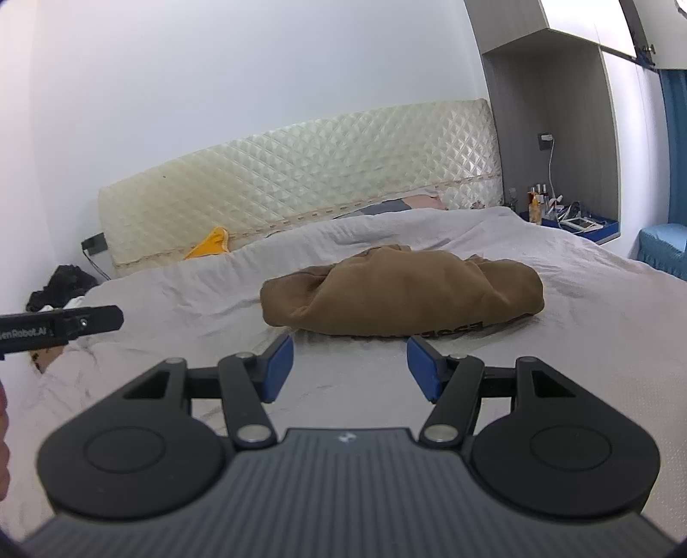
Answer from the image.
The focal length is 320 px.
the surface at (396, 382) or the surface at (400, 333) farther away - the surface at (400, 333)
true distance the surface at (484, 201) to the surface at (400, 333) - 38.8 inches
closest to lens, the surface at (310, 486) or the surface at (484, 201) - the surface at (310, 486)
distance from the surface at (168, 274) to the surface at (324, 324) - 25.9 inches
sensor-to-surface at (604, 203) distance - 43.6 inches
